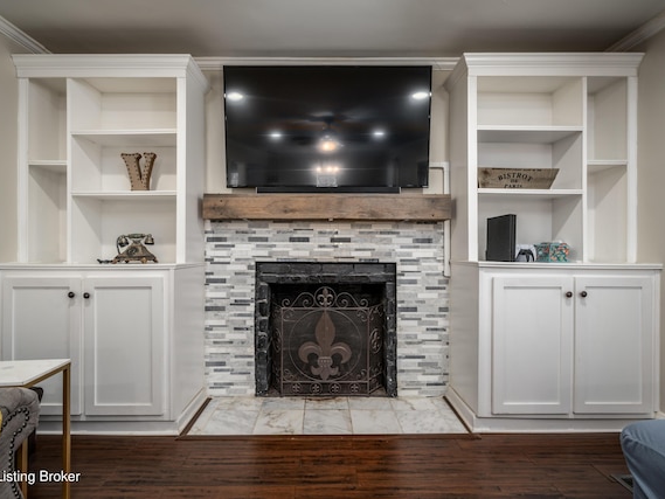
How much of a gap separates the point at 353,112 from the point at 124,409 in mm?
2255

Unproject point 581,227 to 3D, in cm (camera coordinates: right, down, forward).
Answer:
(152, -14, 251)

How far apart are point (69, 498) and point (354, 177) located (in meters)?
2.22

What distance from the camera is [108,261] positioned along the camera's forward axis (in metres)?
2.52

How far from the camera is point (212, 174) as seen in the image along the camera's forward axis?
282 centimetres

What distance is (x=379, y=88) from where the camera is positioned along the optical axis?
2645 mm

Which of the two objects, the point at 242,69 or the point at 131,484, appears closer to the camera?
the point at 131,484

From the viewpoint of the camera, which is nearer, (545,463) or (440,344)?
(545,463)

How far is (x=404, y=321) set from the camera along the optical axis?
286 cm

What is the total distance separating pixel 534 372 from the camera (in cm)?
232

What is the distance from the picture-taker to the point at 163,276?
2.23 m

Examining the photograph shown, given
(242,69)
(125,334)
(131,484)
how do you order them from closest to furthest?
1. (131,484)
2. (125,334)
3. (242,69)

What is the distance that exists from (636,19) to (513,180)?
3.53 ft

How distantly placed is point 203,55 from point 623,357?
10.5 ft

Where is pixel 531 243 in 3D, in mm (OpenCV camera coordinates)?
(1353, -40, 2787)

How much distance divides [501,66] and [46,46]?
2862 mm

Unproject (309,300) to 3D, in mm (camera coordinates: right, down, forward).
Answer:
(-170, 371, 2905)

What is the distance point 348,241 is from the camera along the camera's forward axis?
9.31 ft

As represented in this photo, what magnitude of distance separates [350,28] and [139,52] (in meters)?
1.41

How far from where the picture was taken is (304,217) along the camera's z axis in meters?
2.62

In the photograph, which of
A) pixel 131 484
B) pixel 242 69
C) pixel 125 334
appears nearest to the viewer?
pixel 131 484

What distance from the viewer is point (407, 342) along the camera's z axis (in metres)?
2.86

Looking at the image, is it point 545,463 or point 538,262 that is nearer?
point 545,463
